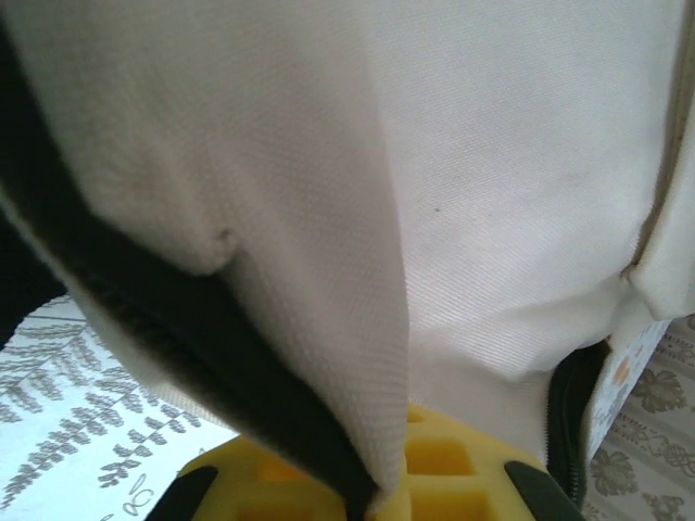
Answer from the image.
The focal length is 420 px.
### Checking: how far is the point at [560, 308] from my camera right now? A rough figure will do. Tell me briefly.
16 centimetres, roughly.

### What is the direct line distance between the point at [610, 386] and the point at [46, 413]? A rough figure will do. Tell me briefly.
The distance is about 57 centimetres.

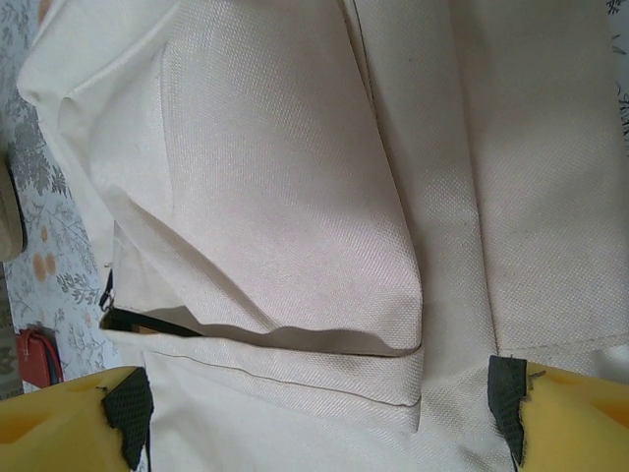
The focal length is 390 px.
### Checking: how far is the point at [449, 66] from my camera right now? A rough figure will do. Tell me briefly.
13 centimetres, roughly.

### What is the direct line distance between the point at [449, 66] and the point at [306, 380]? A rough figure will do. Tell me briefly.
The distance is about 13 centimetres.

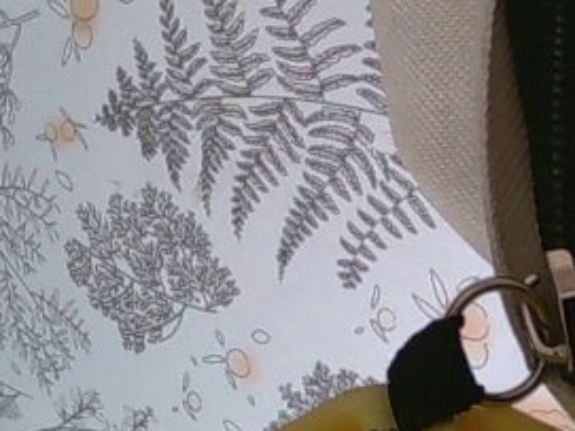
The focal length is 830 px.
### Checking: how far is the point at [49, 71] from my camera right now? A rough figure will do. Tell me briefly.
28 centimetres, roughly.

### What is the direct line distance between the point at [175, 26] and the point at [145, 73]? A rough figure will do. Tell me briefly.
The distance is about 2 centimetres.

